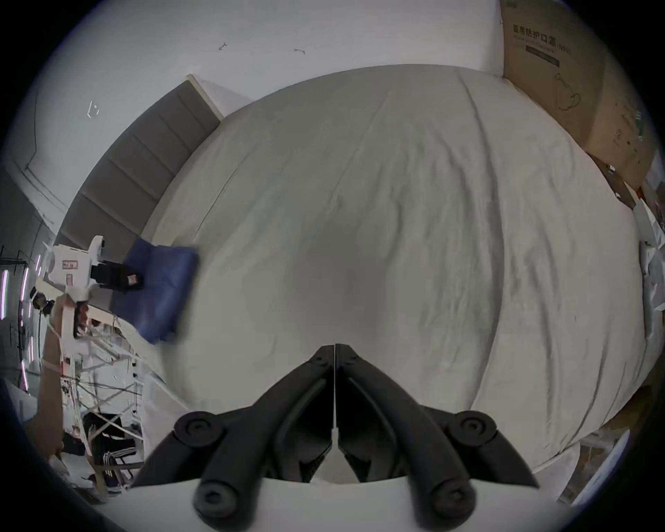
Query: How far off is point 268,189 from whoever took this picture?
Result: ~303 mm
Query: Estimate the distance between the camera and point 288,213.
Result: ~263 mm
Query: Judging by depth only, is point 263,208 nearer to the viewer than point 390,273? Yes or no?
Result: no
Query: Distance of point 302,132 from the lens?
Result: ~359 mm
Query: Given point 338,279 and point 182,179, return the one closer to the camera.
Result: point 338,279
Query: I'm wondering how far point 302,132 is from point 288,213.
Result: ~237 mm
